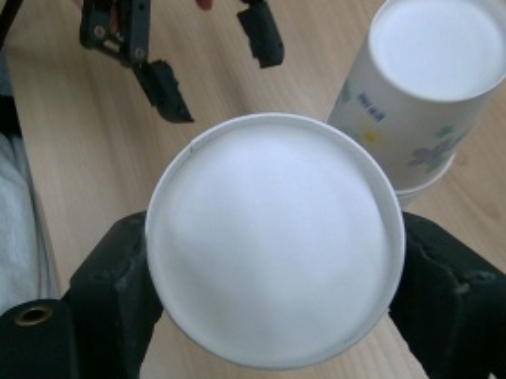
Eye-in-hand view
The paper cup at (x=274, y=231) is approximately 5.3 cm in width.
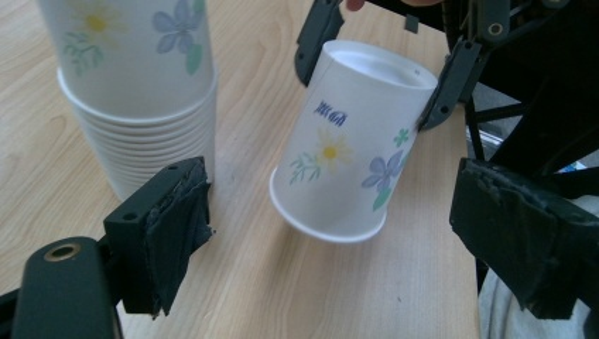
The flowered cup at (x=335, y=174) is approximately 5.4 cm in width.
